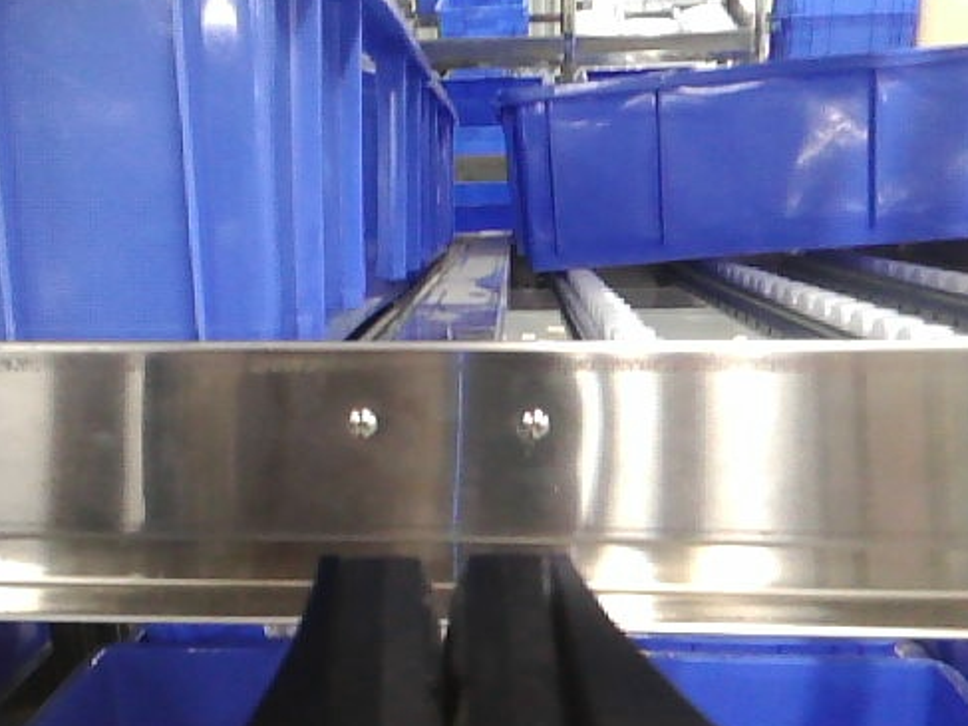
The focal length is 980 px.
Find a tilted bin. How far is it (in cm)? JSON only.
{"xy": [756, 152], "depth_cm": 89.8}
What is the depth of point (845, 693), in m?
0.892
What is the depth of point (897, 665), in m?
0.888
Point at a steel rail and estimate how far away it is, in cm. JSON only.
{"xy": [438, 458], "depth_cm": 32.3}
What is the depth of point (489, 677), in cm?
8.9
